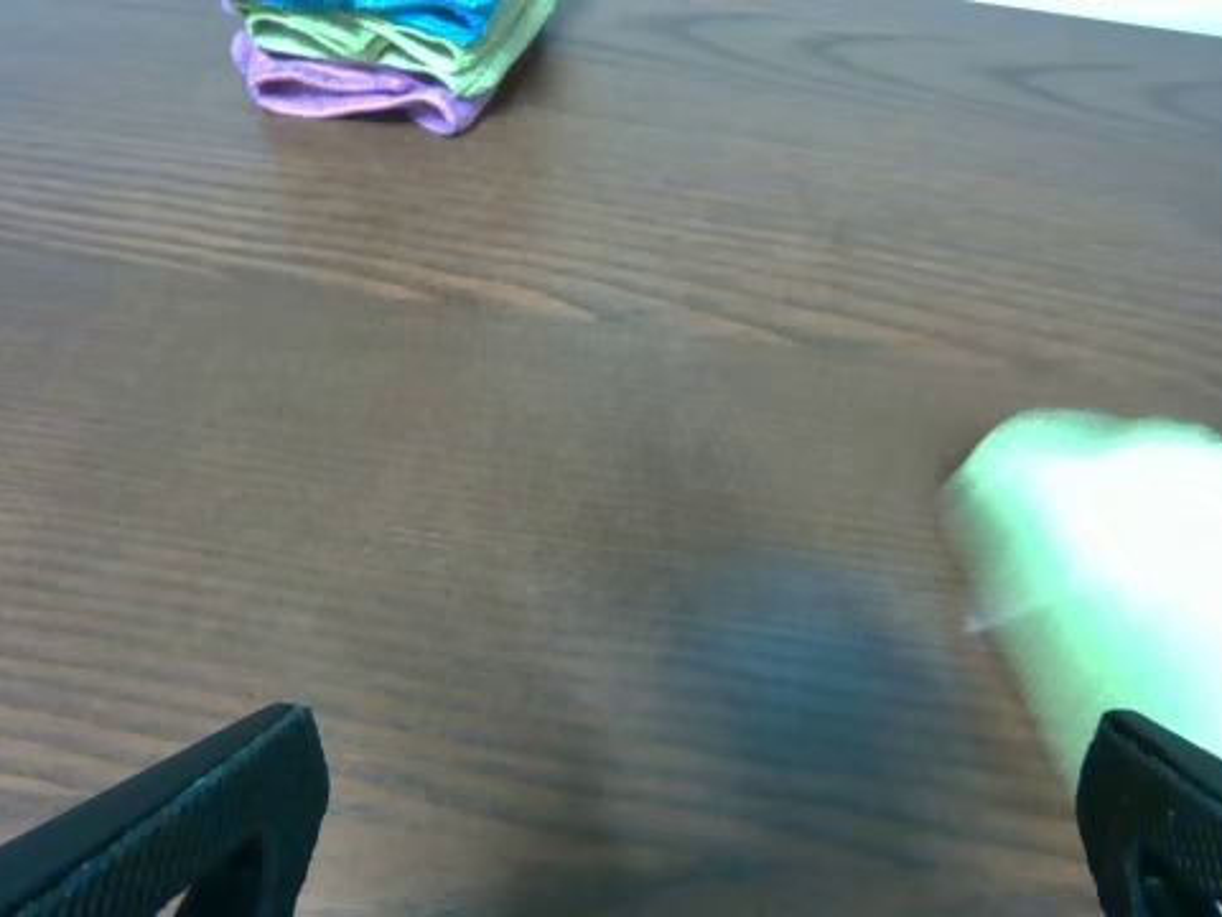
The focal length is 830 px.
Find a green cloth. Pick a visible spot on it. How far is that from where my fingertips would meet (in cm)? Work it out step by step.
Where the fingertips would meet: pixel (688, 753), depth ≈ 9.5 cm
Green cloth: pixel (329, 36), depth ≈ 34.1 cm
Ahead = object depth - fingertip depth = 34.1 - 9.5 = 24.6 cm
Right of the fingertips ≈ -15.2 cm
Down from the fingertips ≈ -21.0 cm
Total distance = sqrt(ahead^2 + right^2 + down^2) = sqrt(24.6^2 + (-15.2)^2 + (-21.0)^2) = 35.7 cm
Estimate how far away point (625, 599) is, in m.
0.23
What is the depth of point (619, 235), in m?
0.34
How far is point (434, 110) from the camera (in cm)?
36.4
